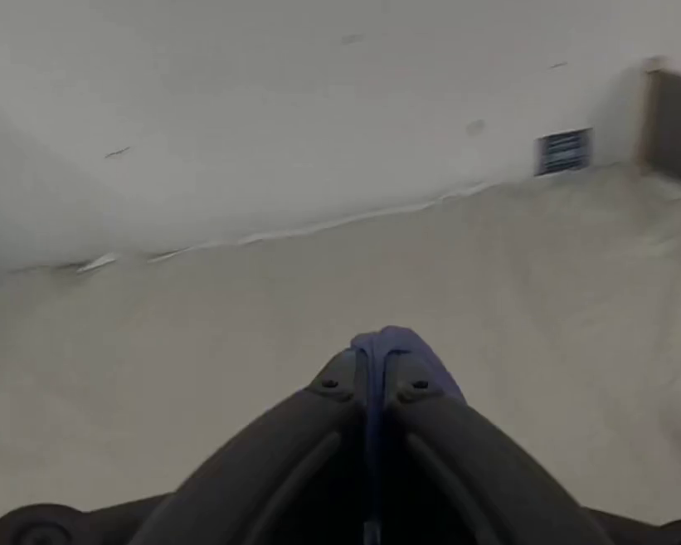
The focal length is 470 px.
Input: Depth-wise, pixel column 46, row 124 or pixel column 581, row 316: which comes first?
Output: Pixel column 581, row 316
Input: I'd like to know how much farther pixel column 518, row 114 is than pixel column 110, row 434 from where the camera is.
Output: 0.528 m
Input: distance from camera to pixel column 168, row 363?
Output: 0.842 m
